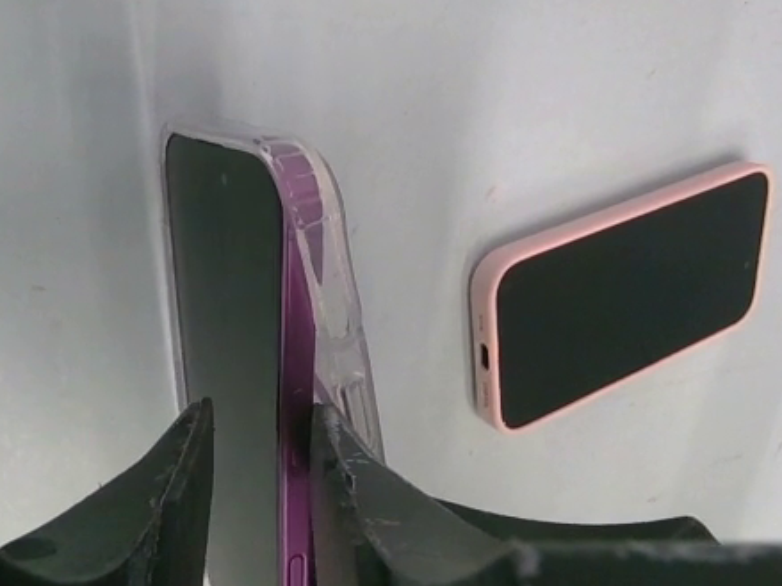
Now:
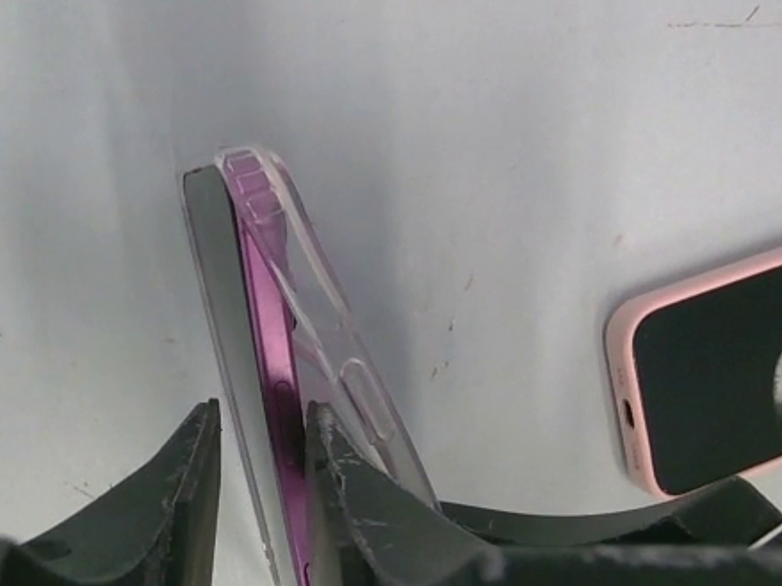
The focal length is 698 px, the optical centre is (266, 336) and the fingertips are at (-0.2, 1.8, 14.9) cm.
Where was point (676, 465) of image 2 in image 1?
[518, 402]
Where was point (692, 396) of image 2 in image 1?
[538, 340]
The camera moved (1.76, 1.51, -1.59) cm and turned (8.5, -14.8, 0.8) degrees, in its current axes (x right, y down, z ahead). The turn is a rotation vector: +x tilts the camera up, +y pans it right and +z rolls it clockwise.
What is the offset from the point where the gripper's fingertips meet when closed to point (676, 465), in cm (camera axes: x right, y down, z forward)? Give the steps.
Same point in image 1: (518, 402)
Lens distortion: small
Without the rotation = (518, 402) rotated by (-8.5, 14.8, -0.8) degrees = (762, 522)
Parallax in x = 762 - 676 = 86 px
Pixels from centre = 762 - 266 = 496 px
Depth = (focal length * move right - pixels from centre * move ahead) / parallax = (698 * 1.76 - 496 * (-1.59)) / 86 = (1228.48 - (-788.64)) / 86 = 2017.12 / 86 = 23.5 cm
Right of the camera = (x - centre x) * depth / focal length = (676 - 266) * 23.5 / 698 = 13.8 cm
Down from the camera = (y - centre y) * depth / focal length = (465 - 336) * 23.5 / 698 = 4.3 cm
Offset = (right, down, depth) - fingertips = (13.8, 4.3, 23.5) - (-0.2, 1.8, 14.9) = (14.0, 2.5, 8.6) cm
Would closing now pinch that exact spot? no
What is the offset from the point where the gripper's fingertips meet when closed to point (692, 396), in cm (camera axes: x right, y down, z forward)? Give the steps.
Same point in image 1: (538, 340)
Lens distortion: small
Without the rotation = (538, 340) rotated by (-8.5, 14.8, -0.8) degrees = (781, 448)
Parallax in x = 781 - 692 = 89 px
Pixels from centre = 781 - 266 = 515 px
Depth = (focal length * move right - pixels from centre * move ahead) / parallax = (698 * 1.76 - 515 * (-1.59)) / 89 = (1228.48 - (-818.85)) / 89 = 2047.33 / 89 = 23.0 cm
Right of the camera: about 14.2 cm
Down from the camera: about 2.0 cm
Offset = (right, down, depth) - fingertips = (14.2, 2.0, 23.0) - (-0.2, 1.8, 14.9) = (14.4, 0.2, 8.1) cm
Would closing now pinch that exact spot? no
